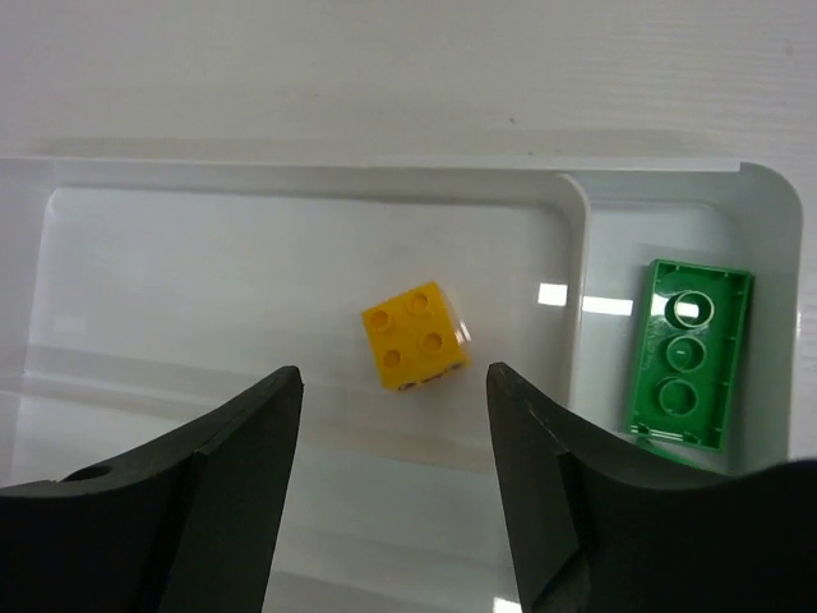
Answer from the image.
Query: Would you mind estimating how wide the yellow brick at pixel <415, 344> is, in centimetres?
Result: 3.3
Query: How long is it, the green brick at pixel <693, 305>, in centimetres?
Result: 6.3
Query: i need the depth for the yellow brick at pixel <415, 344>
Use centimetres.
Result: 18.6
